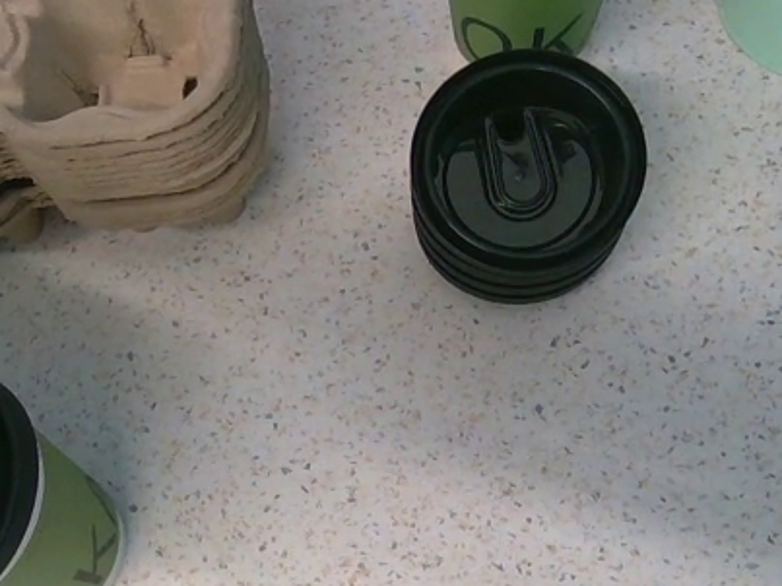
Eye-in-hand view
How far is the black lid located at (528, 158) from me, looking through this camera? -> 310 mm, roughly.
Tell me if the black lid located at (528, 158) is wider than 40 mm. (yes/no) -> Yes.
